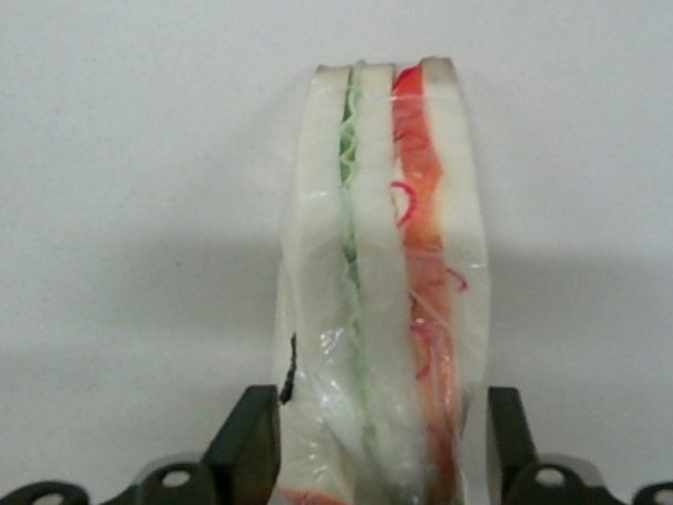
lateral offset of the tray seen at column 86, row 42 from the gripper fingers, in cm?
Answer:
left by 9.7cm
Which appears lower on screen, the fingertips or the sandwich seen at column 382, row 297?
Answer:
the fingertips
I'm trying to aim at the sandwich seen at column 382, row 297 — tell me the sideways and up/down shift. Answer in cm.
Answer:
left by 0.0cm, up by 3.0cm
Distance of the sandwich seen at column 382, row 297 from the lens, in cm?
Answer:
15.9cm
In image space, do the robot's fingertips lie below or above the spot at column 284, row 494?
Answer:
above
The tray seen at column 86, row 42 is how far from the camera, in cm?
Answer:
20.9cm
